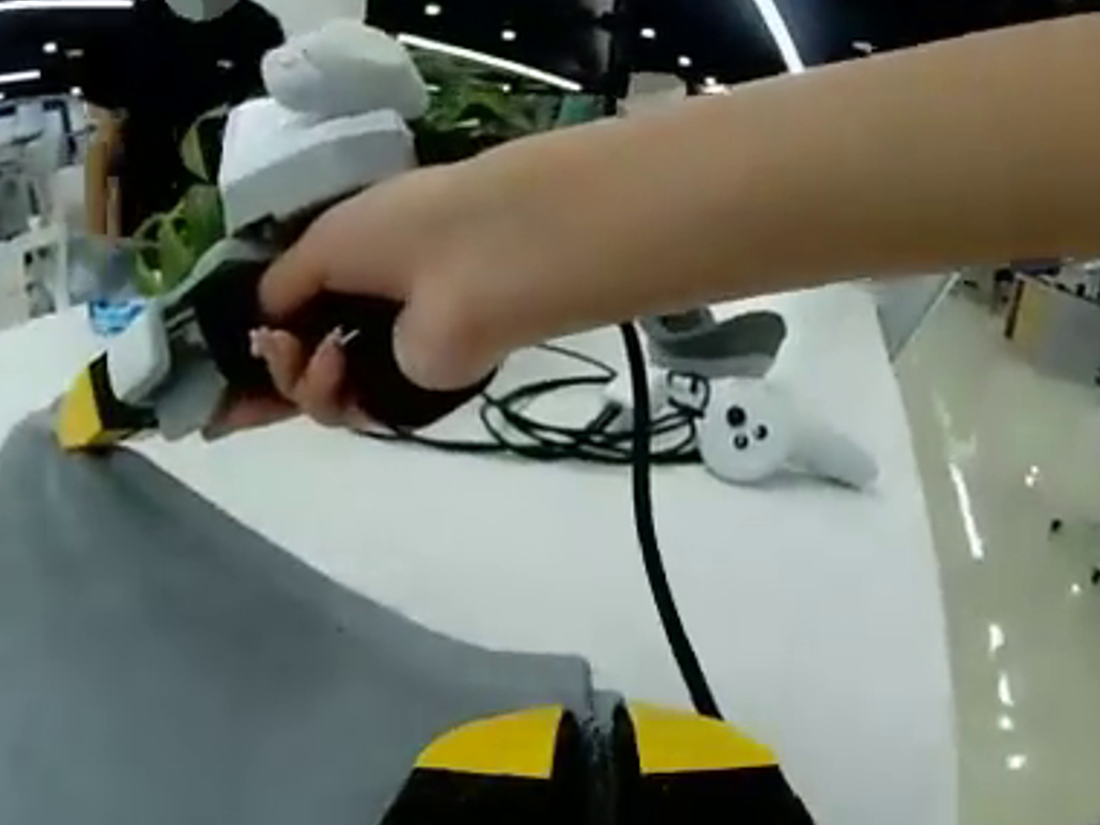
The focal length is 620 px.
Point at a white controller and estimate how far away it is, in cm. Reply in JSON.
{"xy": [759, 435], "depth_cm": 43.5}
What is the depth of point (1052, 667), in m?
1.356
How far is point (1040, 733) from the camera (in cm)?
114.2
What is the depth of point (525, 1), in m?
1.431
